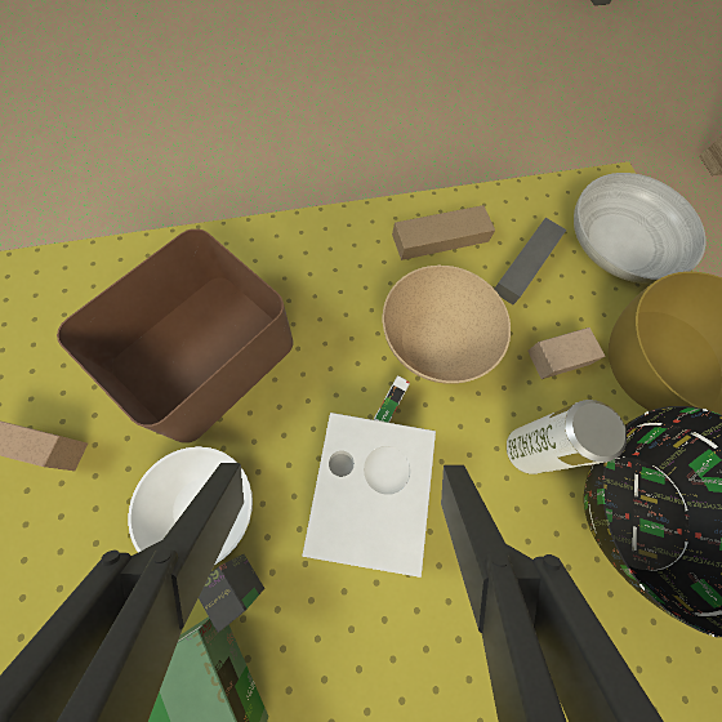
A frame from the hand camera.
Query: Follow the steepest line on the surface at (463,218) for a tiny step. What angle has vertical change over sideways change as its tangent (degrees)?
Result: Around 0 deg.
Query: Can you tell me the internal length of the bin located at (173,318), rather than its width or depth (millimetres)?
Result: Around 174 millimeters.
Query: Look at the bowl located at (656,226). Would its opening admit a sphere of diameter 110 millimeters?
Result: Yes.
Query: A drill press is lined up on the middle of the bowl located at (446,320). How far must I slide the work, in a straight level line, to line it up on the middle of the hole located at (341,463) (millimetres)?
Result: Around 193 millimeters.
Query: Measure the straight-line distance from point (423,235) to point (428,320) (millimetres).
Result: Around 114 millimeters.
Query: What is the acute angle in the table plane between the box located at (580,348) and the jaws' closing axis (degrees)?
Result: Around 18 deg.
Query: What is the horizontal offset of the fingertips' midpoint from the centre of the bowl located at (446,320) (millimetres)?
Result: Around 219 millimeters.
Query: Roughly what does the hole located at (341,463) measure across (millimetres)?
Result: Around 24 millimeters.
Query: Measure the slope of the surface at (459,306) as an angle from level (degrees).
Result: Around 58 deg.
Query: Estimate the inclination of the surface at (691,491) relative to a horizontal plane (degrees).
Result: Around 60 deg.
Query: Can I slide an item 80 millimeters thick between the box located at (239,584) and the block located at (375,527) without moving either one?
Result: No.
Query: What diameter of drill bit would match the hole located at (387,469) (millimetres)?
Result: Around 45 millimeters.
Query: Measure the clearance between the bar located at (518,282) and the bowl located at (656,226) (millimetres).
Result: Around 10 millimeters.
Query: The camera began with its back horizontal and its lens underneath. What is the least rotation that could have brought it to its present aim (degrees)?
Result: Around 20 deg.
